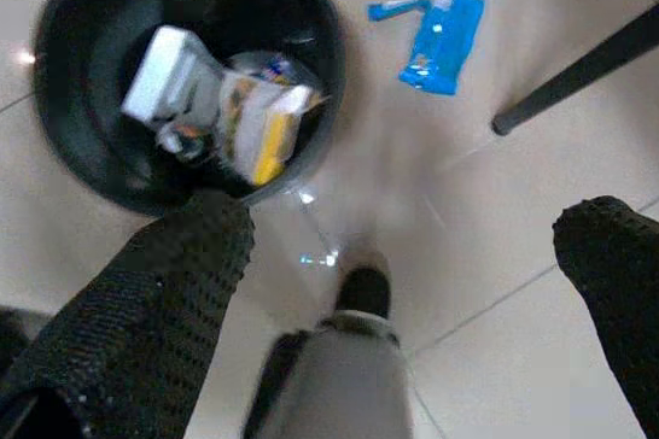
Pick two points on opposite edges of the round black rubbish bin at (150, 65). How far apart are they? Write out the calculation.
Real size ≈ 25.7 cm
Opposite edges: (34, 80), (341, 42)
Size in the image = √((341 − 34)² + (80 − 42)²) = 309 px
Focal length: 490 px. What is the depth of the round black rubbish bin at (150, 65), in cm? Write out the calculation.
Depth = focal length × real size / size in the image = 490 × 25.7 / 309 = 40.8 cm
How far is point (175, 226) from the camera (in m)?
0.081
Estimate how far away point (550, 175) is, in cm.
63.3
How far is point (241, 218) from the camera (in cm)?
10.0
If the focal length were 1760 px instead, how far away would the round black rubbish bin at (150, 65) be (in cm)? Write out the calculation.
Depth = focal length × real size / size in the image = 1760 × 25.7 / 309 = 146.4 cm
